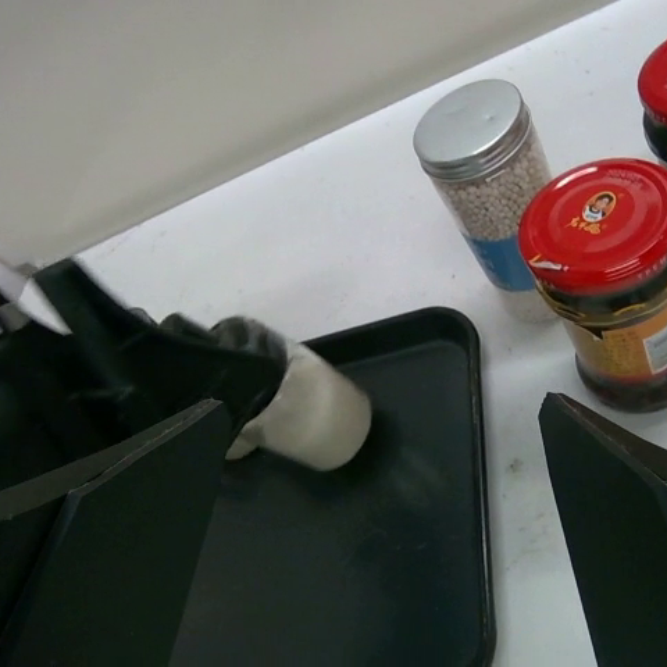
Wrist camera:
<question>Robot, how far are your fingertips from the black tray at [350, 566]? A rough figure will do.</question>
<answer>around 23 centimeters</answer>
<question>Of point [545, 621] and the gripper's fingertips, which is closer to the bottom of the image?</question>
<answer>point [545, 621]</answer>
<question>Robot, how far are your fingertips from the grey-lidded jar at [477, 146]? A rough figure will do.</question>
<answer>around 16 centimeters</answer>
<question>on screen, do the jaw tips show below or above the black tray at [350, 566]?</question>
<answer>above</answer>
